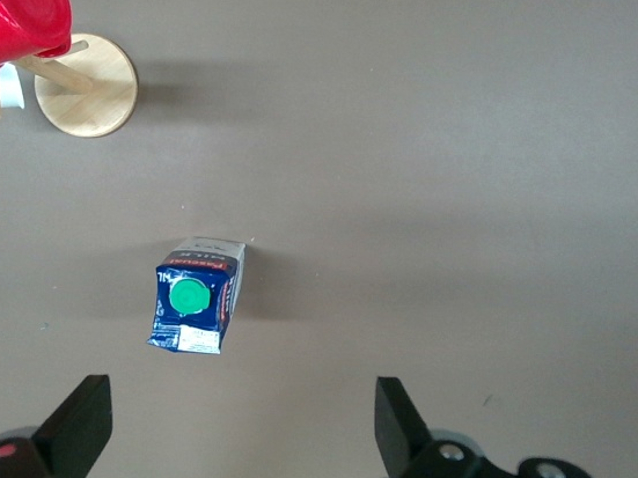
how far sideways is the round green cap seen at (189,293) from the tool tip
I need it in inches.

Left by 2.5 inches

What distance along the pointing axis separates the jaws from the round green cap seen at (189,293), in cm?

Around 23.5 centimetres

